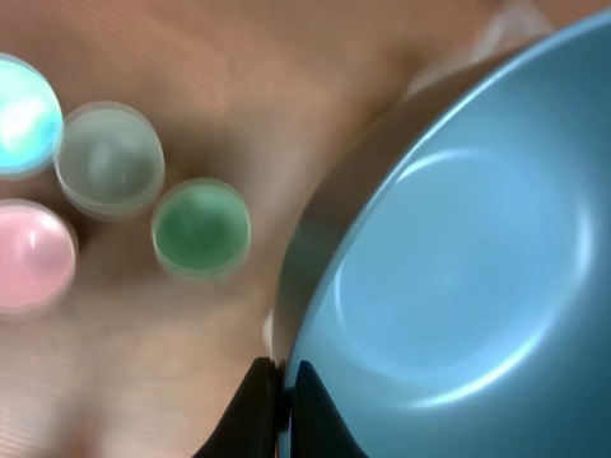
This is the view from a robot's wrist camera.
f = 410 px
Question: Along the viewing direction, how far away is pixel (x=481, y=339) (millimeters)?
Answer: Approximately 175 mm.

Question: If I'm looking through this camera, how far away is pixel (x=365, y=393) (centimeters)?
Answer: Approximately 16 cm.

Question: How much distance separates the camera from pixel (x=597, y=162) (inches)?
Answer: I'd say 6 in.

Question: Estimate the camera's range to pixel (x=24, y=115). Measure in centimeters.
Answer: That's 35 cm.

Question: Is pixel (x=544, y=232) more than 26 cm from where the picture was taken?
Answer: No

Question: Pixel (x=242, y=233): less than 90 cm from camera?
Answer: Yes

